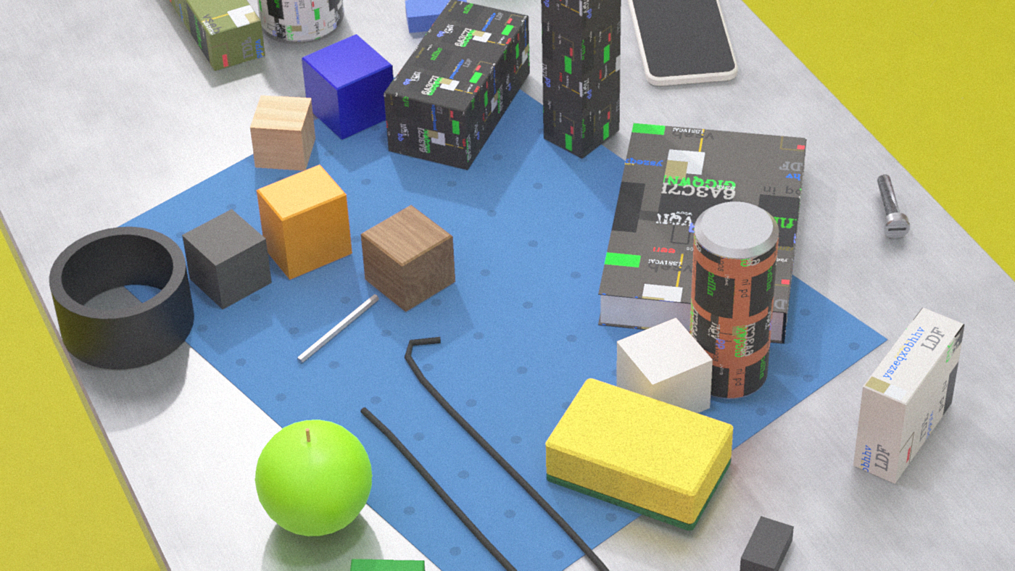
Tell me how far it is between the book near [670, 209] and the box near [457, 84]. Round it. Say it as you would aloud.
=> nineteen centimetres
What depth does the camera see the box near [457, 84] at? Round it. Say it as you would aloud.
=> one hundred sixty centimetres
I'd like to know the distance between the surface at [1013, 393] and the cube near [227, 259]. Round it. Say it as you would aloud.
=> fifty-four centimetres
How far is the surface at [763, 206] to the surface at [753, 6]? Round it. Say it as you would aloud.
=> one hundred thirty-four centimetres
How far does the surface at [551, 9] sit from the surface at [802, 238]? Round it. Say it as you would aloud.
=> twenty-four centimetres
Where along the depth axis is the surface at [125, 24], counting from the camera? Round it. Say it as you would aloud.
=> one hundred seventy-seven centimetres
